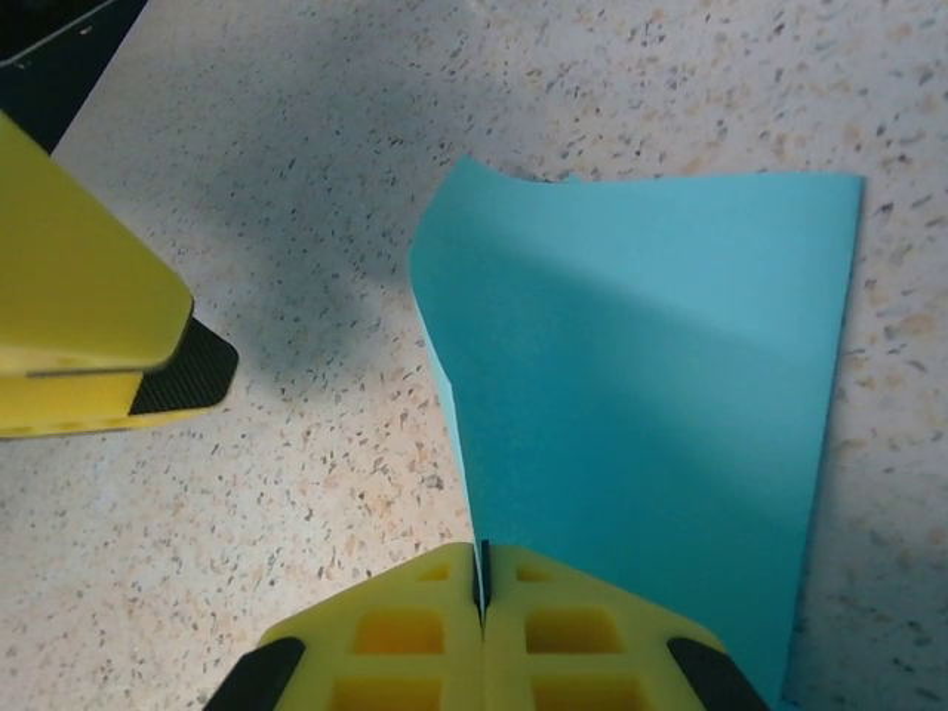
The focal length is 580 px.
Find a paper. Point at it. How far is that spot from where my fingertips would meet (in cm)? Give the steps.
Where the fingertips would meet: pixel (484, 577), depth ≈ 9.3 cm
Paper: pixel (633, 336), depth ≈ 12.7 cm
Forward = object depth - fingertip depth = 12.7 - 9.3 = 3.4 cm
Right of the fingertips ≈ 3.3 cm
Down from the fingertips ≈ -4.0 cm
Straight-line distance = sqrt(forward^2 + right^2 + down^2) = sqrt(3.4^2 + 3.3^2 + (-4.0)^2) = 6.2 cm
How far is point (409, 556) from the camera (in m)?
0.141
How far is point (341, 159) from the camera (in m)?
0.227
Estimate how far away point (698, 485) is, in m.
0.108
